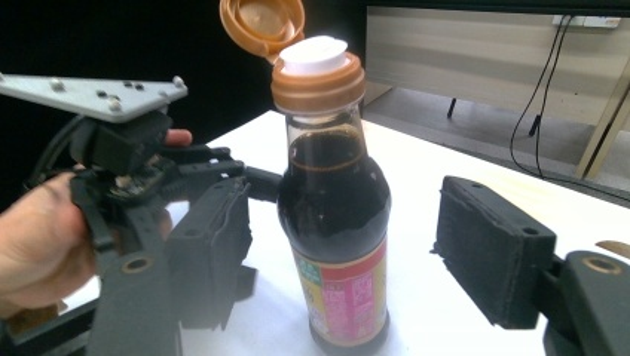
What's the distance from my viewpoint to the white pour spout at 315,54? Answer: 13.5 cm.
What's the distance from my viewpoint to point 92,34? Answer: 65.5 cm.
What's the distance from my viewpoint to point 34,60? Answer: 61.0 cm.
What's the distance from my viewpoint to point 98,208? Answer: 18.3 cm.
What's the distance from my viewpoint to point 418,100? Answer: 206.1 cm.
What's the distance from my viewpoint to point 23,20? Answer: 57.6 cm.
